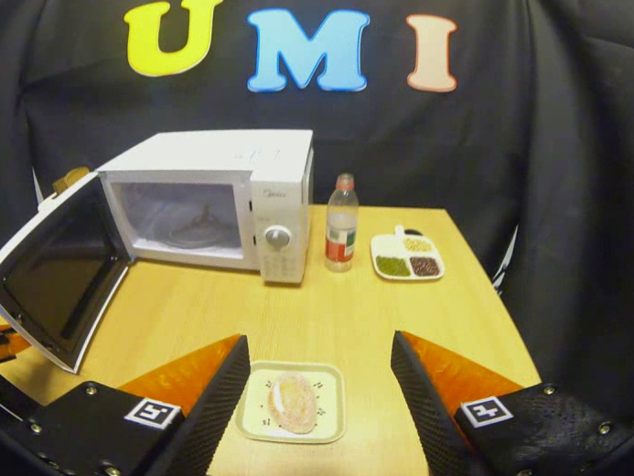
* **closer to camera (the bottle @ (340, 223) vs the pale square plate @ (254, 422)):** pale square plate
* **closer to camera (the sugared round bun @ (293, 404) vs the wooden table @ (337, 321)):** sugared round bun
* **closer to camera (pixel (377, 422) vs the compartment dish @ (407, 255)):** pixel (377, 422)
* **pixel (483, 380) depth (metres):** 0.091
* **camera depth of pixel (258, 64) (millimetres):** 695
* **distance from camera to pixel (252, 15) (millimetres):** 597
